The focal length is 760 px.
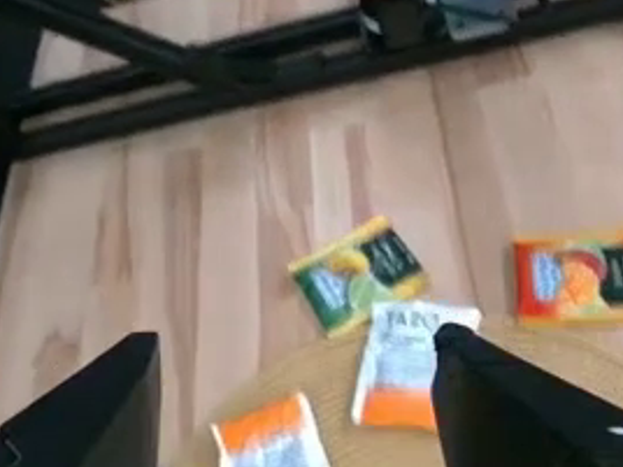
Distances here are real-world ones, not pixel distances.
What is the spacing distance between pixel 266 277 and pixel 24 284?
0.20 meters

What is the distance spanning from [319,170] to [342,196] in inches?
1.25

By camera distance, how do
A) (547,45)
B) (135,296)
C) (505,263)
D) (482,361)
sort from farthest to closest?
(547,45) → (135,296) → (505,263) → (482,361)

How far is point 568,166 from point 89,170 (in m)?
0.38

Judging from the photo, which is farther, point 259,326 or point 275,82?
point 275,82

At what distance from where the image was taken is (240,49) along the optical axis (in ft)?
2.09

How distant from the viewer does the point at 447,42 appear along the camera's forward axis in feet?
1.95

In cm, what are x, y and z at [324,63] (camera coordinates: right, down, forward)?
(0.9, -13.6, 61.3)

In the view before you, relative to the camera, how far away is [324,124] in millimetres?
598

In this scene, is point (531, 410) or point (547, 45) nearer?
point (531, 410)

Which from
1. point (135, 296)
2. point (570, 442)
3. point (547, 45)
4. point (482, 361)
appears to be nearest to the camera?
point (570, 442)

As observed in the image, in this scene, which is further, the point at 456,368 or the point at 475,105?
the point at 475,105

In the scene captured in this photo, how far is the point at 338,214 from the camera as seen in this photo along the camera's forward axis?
54.5 cm

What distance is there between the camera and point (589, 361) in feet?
1.45

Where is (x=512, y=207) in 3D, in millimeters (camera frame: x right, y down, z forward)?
(131, -17, 513)

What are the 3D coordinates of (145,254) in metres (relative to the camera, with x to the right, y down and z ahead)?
(-0.127, 0.016, 0.566)

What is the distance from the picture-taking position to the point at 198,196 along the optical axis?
587mm

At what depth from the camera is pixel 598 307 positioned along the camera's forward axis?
0.46m

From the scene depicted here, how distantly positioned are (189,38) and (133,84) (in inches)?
2.97

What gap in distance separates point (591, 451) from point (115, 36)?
1.781 ft

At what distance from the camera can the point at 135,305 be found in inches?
21.23

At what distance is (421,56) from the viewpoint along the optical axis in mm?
601
